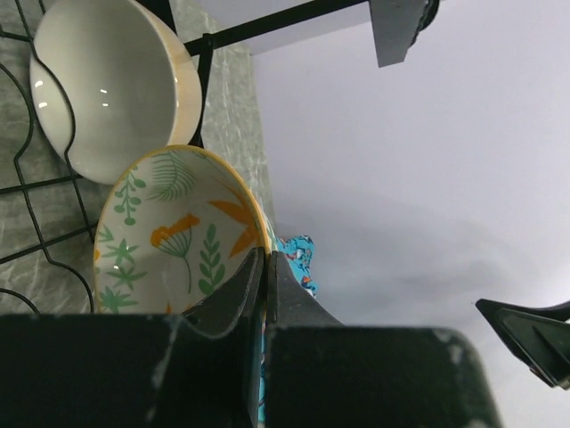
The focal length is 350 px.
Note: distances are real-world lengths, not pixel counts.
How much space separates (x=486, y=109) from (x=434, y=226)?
0.22 m

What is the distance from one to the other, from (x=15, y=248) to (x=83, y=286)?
5.7 centimetres

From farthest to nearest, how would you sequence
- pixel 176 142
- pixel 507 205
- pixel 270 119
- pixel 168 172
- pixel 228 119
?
pixel 270 119 → pixel 507 205 → pixel 228 119 → pixel 176 142 → pixel 168 172

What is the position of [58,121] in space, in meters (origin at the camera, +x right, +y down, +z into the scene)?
(-0.161, -0.067, 0.246)

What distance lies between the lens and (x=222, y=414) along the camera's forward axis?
61 mm

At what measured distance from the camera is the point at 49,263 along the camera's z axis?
9.25 inches

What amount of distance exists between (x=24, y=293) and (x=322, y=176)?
1.790 feet

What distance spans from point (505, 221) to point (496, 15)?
34.7 centimetres

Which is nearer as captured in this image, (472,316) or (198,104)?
(198,104)

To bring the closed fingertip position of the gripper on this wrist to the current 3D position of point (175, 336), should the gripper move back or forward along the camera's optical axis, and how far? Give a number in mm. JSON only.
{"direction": "back", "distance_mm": 113}

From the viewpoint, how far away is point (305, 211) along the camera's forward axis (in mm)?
708

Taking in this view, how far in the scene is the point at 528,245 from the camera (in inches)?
23.83

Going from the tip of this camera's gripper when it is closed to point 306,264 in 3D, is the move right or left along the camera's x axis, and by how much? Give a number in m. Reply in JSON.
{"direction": "right", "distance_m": 0.049}

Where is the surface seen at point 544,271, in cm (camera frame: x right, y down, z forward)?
(45.7, 9.7, 60.3)

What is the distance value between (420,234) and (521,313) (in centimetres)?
28.4

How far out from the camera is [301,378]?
30 mm

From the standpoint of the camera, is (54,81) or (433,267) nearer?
(54,81)

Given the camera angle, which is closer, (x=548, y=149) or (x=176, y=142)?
(x=176, y=142)

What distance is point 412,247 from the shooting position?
66.0cm

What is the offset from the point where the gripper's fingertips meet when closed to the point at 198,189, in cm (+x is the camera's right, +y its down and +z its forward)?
(-3.7, -3.1, 2.6)

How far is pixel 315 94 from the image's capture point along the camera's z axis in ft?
2.21

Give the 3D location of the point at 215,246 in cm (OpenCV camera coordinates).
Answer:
(-3.5, 1.5, 17.9)

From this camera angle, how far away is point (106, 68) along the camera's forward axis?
0.24m

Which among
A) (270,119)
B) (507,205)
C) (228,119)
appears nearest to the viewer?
(228,119)

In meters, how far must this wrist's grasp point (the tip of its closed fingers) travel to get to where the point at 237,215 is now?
0.03

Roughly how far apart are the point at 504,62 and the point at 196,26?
0.50 m

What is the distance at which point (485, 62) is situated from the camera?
58.7 centimetres
